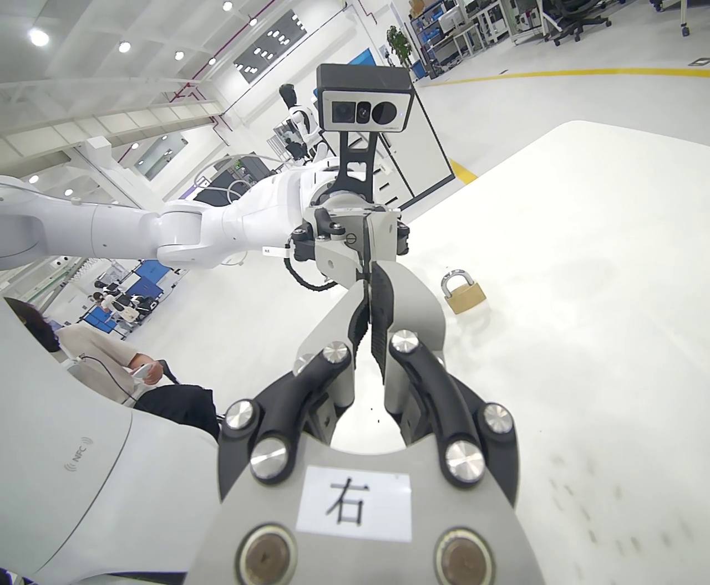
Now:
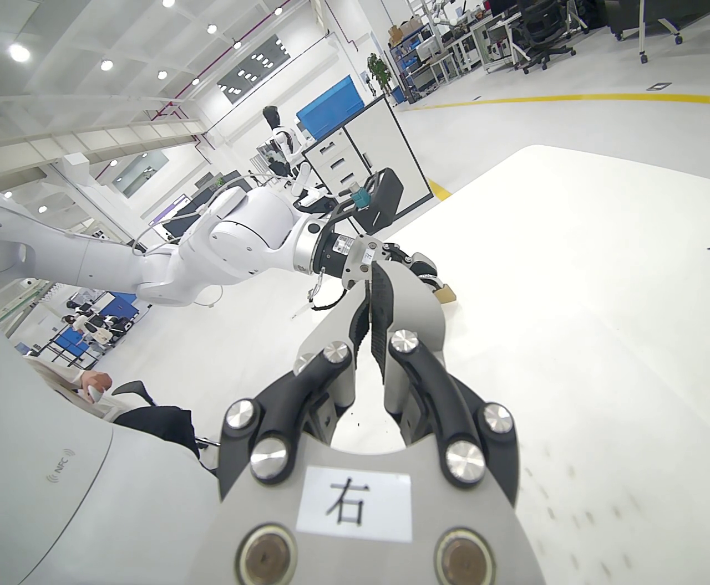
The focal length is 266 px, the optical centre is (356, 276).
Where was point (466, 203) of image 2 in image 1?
[494, 186]
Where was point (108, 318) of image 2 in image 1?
[135, 297]
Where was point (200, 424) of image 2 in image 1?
[221, 401]
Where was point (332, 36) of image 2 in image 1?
[350, 9]
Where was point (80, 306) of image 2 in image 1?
[107, 285]
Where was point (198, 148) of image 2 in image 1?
[216, 130]
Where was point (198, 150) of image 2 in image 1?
[216, 132]
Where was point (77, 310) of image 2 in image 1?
[105, 289]
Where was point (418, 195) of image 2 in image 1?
[439, 177]
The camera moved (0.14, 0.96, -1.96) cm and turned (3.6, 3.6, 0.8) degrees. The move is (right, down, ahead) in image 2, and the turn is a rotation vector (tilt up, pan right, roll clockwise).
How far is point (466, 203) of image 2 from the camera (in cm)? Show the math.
In image 1: (494, 186)
Lens distortion: small
Corrected for the turn = (494, 186) rotated by (-3.6, -3.6, -0.8) degrees = (470, 205)
Parallax in x = 470 − 466 = 4 px, too small to triangulate
Estimated depth ≈ 53.8 cm
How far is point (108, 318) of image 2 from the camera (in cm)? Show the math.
In image 1: (135, 297)
Lens distortion: too large to triangulate
Estimated depth ≈ 422.7 cm
